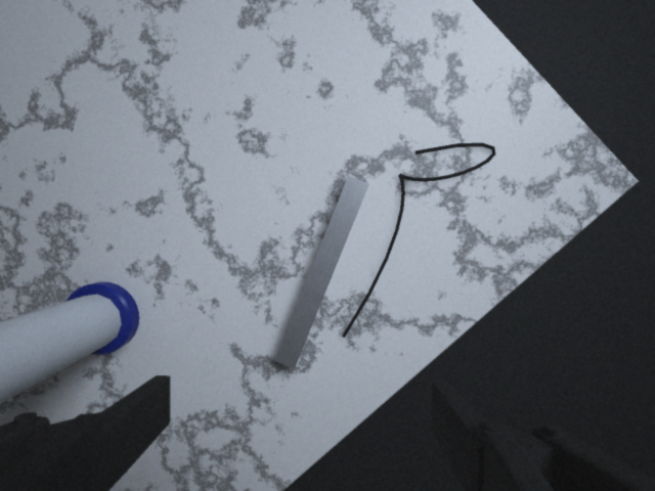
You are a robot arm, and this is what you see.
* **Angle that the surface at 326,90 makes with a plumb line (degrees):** 90°
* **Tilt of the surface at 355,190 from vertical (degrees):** 90°
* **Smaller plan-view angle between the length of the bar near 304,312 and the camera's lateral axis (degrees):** 68°
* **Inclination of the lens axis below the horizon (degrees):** 84°
